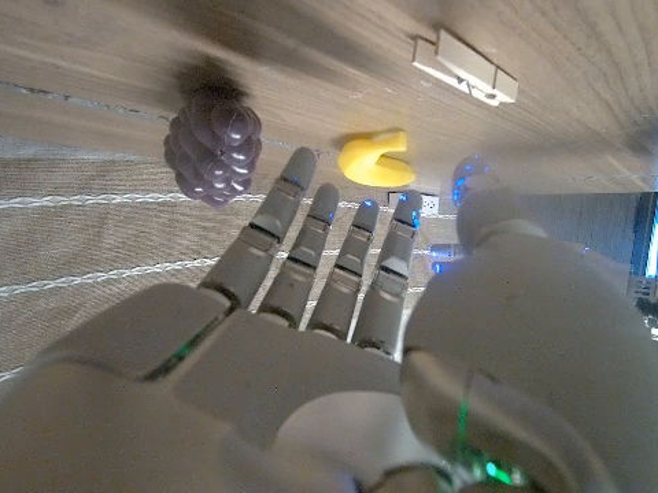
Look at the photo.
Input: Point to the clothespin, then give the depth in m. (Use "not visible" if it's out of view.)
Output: column 462, row 69, 0.136 m
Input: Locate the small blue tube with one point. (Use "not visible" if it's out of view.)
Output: not visible
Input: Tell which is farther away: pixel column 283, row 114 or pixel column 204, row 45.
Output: Pixel column 283, row 114
